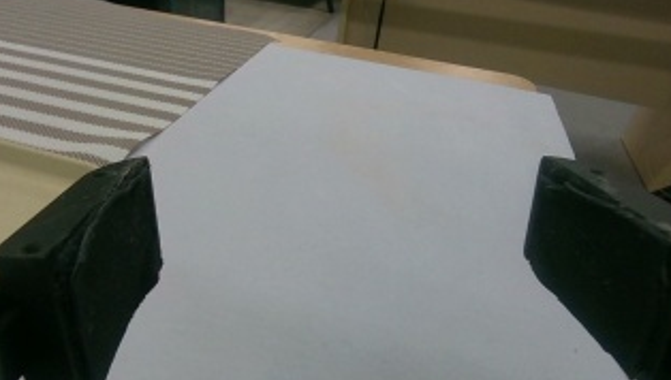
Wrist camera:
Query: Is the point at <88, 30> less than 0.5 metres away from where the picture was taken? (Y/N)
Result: Y.
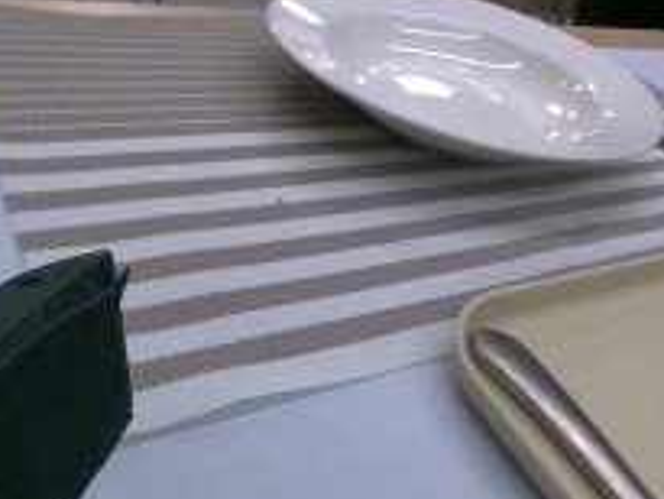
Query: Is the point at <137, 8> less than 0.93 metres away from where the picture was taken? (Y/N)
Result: Y.
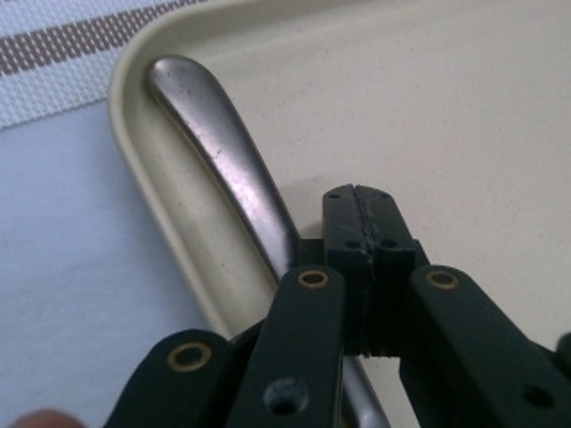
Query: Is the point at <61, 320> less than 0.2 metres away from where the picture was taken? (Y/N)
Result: Y.
